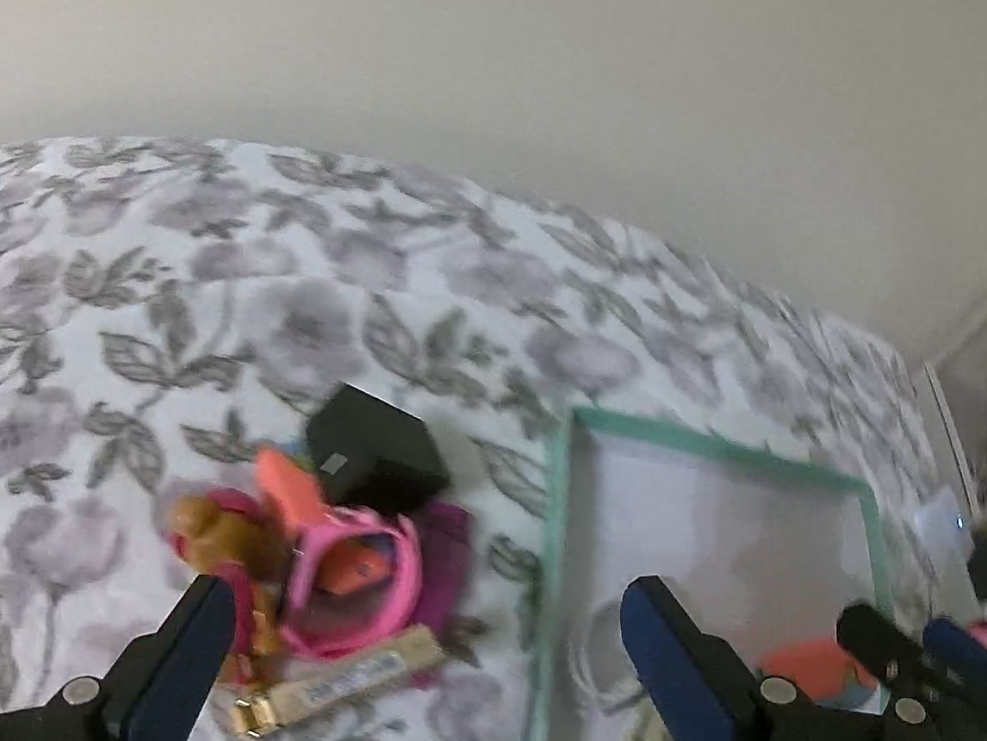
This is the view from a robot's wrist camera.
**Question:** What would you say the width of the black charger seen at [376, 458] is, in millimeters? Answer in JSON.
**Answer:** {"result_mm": 63}

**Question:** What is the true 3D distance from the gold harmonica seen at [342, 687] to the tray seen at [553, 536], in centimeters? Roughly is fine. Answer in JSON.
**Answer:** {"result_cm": 11}

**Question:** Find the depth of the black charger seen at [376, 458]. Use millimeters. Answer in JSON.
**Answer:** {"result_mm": 190}

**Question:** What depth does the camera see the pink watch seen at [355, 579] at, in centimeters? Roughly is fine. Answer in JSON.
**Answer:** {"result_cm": 20}

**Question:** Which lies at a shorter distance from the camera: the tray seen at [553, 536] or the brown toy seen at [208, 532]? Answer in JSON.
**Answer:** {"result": "brown toy"}

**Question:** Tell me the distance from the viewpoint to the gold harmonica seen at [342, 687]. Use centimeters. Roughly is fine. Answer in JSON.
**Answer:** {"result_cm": 17}

